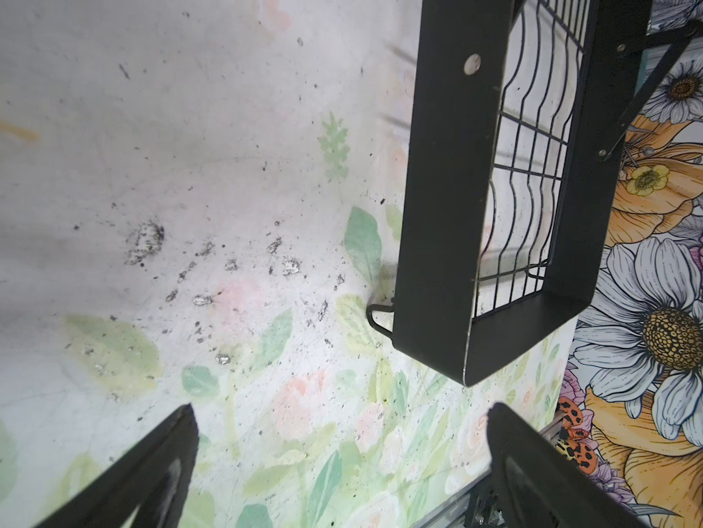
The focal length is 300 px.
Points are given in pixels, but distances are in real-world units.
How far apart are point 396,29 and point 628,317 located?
0.726 m

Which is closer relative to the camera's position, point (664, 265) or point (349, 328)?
point (349, 328)

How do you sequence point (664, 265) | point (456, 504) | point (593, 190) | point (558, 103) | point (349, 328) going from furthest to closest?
1. point (664, 265)
2. point (456, 504)
3. point (593, 190)
4. point (558, 103)
5. point (349, 328)

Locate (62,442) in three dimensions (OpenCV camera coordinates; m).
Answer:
(-0.115, 0.066, 0.116)

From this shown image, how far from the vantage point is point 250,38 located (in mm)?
130

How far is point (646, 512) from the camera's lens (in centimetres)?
58.2

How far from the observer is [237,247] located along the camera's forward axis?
0.476 ft

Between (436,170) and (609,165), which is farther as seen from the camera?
(609,165)

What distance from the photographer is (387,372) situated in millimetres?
241

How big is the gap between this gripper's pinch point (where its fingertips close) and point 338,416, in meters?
0.131

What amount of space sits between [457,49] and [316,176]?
0.092 metres

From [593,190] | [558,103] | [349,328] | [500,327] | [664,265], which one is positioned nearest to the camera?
[349,328]

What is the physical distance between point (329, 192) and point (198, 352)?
4.11 inches

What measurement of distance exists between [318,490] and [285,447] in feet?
0.179

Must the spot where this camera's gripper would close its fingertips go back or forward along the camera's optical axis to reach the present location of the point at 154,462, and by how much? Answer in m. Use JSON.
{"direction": "back", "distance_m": 0.023}

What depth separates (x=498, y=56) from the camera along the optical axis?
0.131 metres

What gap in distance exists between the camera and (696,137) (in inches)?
22.27

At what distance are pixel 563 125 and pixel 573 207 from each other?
0.086 meters

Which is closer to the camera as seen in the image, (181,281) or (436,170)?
(181,281)

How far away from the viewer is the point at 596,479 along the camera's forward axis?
636 mm

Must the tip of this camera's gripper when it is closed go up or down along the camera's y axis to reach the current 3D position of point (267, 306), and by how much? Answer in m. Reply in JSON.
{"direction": "up", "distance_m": 0.026}

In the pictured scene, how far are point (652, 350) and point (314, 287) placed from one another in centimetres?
74.0

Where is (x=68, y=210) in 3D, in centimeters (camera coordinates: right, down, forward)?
(-10.2, -1.8, 10.4)

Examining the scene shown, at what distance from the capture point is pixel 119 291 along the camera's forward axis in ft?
0.388

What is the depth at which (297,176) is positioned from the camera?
0.518 ft

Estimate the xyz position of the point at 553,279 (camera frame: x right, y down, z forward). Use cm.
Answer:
(24.2, 1.7, 36.3)

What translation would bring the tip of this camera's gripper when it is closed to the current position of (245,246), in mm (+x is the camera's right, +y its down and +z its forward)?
(-50, -56, 52)
